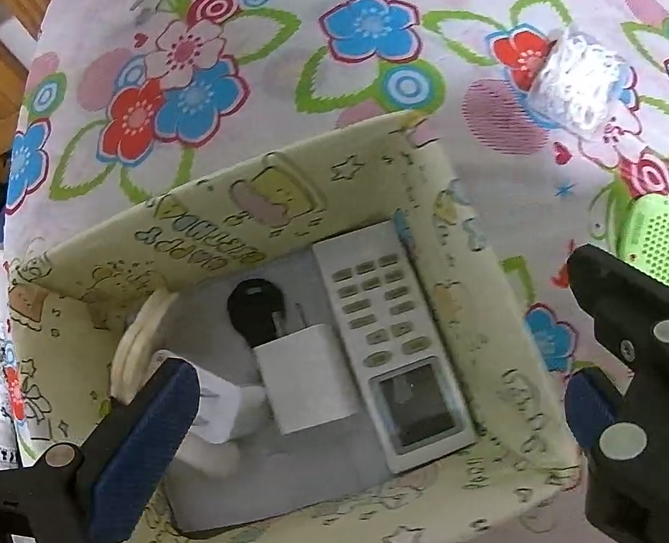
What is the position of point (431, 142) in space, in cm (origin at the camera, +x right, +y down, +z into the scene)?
(3.6, -4.8, 15.8)

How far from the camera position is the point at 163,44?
0.310 meters

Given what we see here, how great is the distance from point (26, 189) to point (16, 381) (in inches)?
5.86

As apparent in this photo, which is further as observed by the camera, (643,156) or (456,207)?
(643,156)

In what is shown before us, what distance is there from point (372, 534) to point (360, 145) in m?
0.145

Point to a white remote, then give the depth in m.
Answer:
(390, 332), 0.209 m

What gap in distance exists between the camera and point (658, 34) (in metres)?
0.270

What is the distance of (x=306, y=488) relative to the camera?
0.214 metres

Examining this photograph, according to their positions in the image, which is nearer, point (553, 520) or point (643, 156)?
point (553, 520)

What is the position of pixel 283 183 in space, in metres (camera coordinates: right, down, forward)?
(-0.021, -0.034, 0.171)

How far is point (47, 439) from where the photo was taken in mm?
146

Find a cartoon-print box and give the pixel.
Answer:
[303,196]

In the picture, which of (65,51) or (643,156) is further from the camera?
(65,51)

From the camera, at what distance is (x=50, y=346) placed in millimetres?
170

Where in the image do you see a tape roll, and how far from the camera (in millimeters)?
(138, 346), 169 millimeters

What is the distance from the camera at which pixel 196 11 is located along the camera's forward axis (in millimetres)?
315

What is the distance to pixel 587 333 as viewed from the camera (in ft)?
0.733

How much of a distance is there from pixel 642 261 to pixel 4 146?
35.04 inches

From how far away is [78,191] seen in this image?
28.1 cm

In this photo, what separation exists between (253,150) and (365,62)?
100 mm

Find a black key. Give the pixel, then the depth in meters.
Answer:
(253,307), 0.238 meters

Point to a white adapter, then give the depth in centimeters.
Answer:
[303,382], 20.3 centimeters
